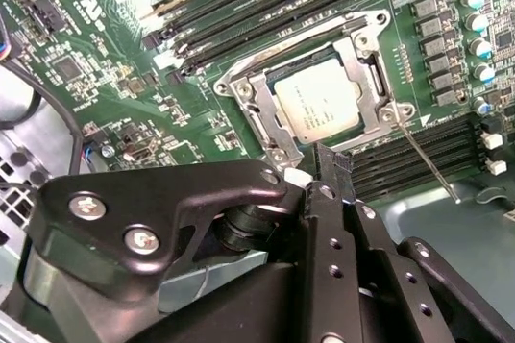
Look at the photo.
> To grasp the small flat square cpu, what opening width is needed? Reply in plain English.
Best guess: 1.6 inches.
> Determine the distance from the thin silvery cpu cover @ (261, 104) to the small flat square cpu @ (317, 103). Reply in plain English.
approx 1.2 inches
